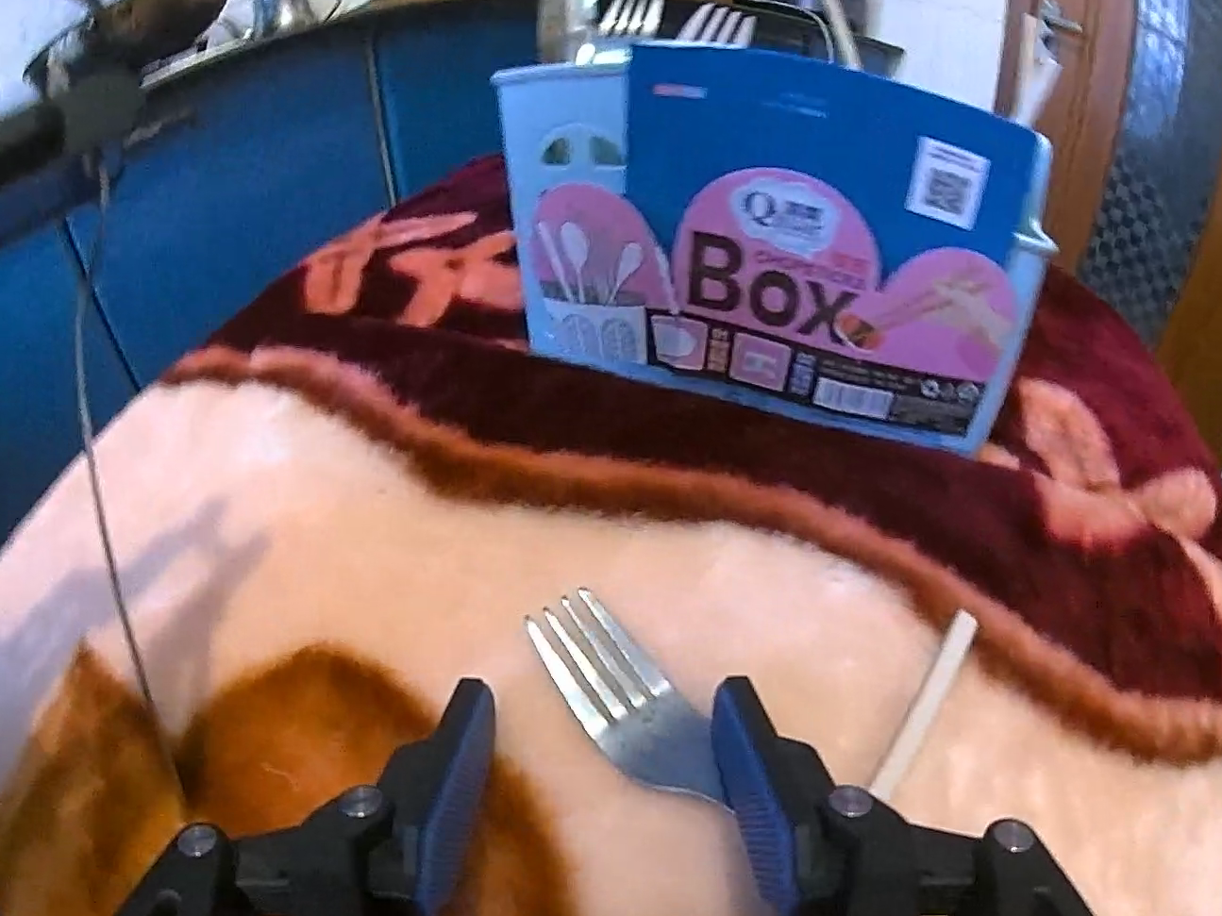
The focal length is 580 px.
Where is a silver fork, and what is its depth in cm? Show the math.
Location: (625, 702)
Edge pixels: (593, 739), (664, 675)
Apparent size = sqrt((664 - 593)^2 + (739 - 675)^2) = 96 px
Physical size ≈ 2.2 cm
Depth = focal length * physical size / apparent size = 580 * 2.2 / 96 = 13.3 cm
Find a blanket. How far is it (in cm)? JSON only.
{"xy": [347, 498], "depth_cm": 17.2}
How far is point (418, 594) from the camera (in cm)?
14.9
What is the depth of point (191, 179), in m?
0.41
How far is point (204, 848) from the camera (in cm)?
6.0
